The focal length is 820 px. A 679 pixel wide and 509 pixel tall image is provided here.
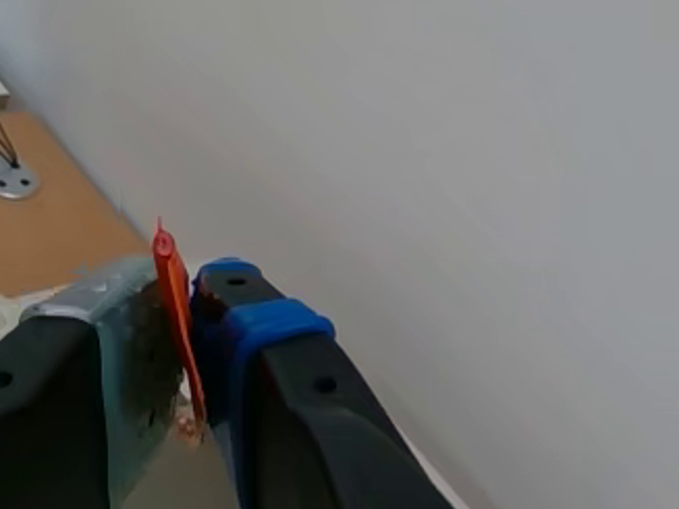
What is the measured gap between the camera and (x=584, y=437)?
64.9cm

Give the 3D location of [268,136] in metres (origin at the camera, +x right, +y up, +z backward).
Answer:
(-0.069, 0.115, -0.790)

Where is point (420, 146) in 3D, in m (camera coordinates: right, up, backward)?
(0.066, 0.090, -0.689)

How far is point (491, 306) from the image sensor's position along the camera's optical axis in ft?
2.226

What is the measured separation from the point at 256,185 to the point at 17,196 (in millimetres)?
304

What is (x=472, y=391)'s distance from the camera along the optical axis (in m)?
0.704

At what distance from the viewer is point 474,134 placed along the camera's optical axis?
2.152 feet

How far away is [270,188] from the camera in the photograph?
0.801m

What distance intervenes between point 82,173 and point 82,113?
0.076 meters

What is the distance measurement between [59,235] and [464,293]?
1.545 ft

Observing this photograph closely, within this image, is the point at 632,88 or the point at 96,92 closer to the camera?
the point at 632,88

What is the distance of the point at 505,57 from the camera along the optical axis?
2.059ft

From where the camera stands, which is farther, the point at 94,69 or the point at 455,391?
the point at 94,69

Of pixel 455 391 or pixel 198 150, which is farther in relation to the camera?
pixel 198 150

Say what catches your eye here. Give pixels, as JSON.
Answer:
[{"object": "orange handle", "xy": [177, 320]}]

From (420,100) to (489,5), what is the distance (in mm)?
93

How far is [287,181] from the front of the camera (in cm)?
78.8

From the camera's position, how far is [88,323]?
0.334 feet
